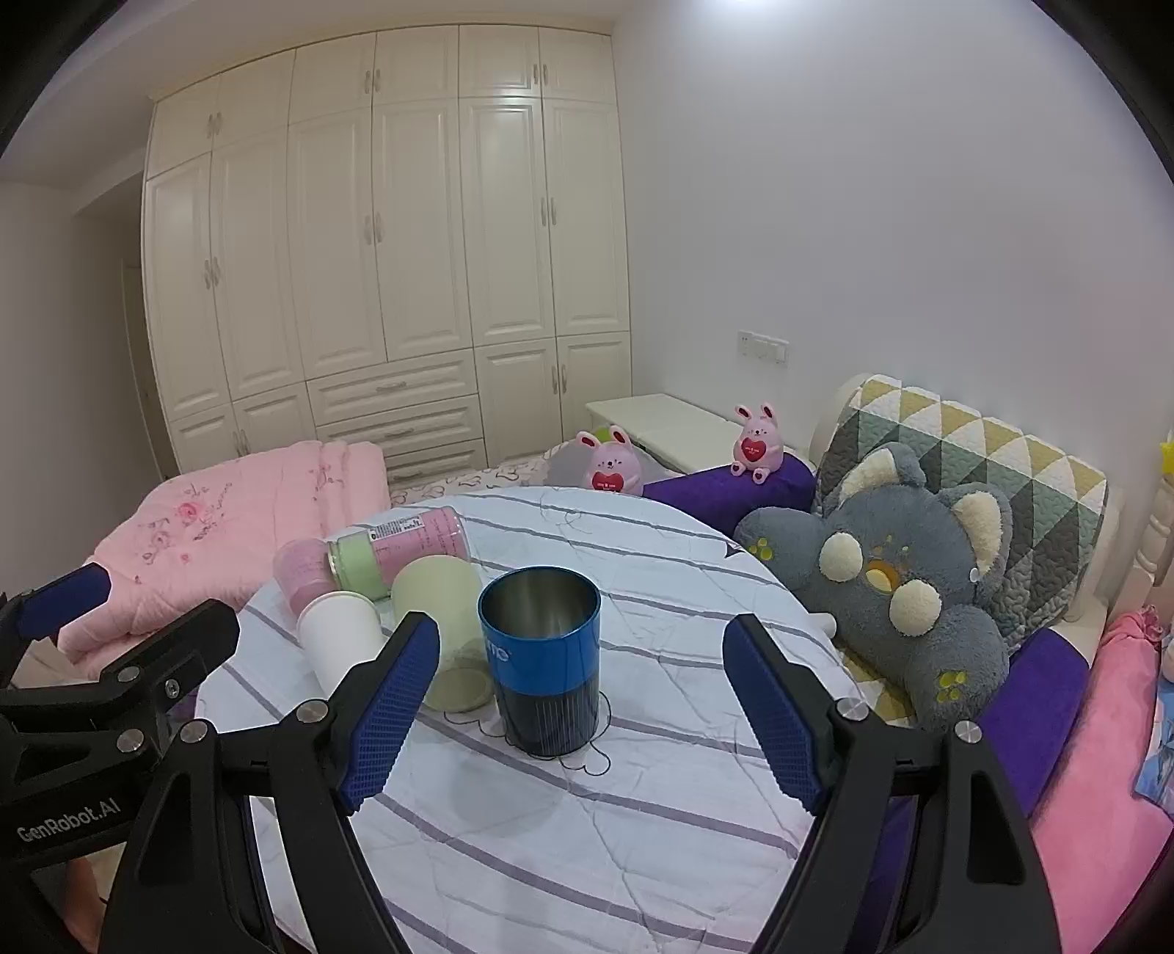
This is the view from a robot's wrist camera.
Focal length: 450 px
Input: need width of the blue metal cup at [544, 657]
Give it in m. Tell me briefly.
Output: Something like 0.060 metres.
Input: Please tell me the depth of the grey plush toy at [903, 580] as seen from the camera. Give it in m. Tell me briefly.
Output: 0.604 metres.
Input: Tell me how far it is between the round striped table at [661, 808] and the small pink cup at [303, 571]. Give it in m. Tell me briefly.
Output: Roughly 0.355 metres.
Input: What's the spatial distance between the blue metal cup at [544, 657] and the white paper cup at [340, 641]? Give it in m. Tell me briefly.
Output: 0.162 metres
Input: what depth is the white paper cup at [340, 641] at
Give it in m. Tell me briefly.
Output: Around 0.276 metres.
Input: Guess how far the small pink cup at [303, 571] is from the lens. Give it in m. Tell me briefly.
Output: 0.362 metres, roughly.
